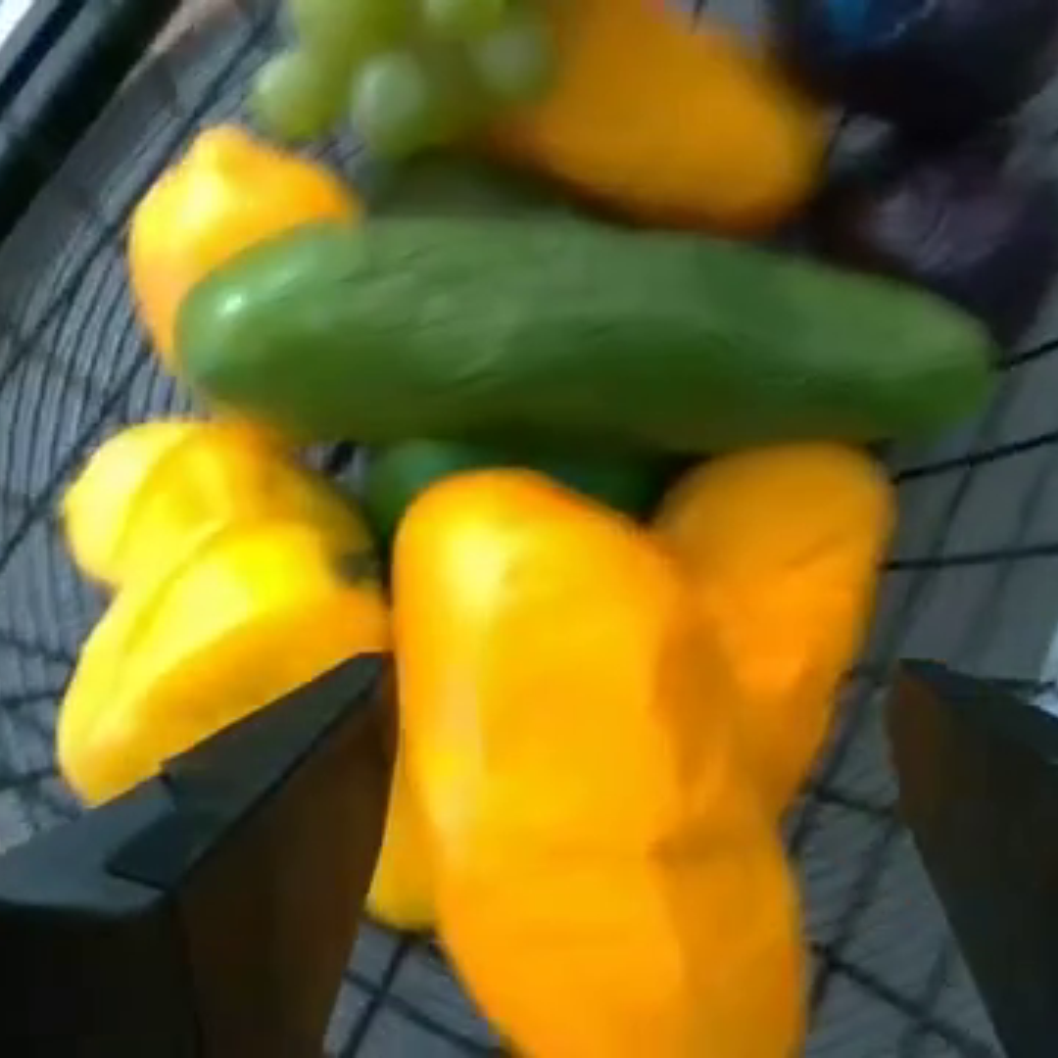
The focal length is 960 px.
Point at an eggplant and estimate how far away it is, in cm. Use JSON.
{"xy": [933, 63], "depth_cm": 18.1}
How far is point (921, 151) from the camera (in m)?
0.21
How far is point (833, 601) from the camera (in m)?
0.20
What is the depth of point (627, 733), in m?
0.15
